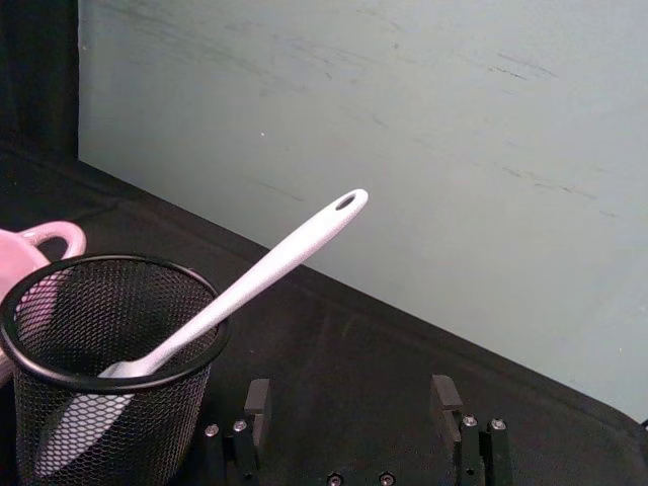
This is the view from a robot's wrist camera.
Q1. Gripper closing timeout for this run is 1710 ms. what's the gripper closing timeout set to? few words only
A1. 1710 ms

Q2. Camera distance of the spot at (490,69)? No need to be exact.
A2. Approximately 0.59 m

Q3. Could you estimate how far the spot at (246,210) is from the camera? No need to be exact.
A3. Approximately 0.80 m

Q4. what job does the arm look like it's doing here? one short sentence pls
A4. It looks like a pick or place job with a kitchen utensil and a mesh holder, though the photo doesn't show which.

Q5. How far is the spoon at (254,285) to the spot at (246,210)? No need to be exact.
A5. Approximately 0.63 m

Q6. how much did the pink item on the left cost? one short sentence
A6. I can't tell what it cost from a photo.

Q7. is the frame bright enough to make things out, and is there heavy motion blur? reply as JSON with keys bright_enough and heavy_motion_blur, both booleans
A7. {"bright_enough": true, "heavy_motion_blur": false}

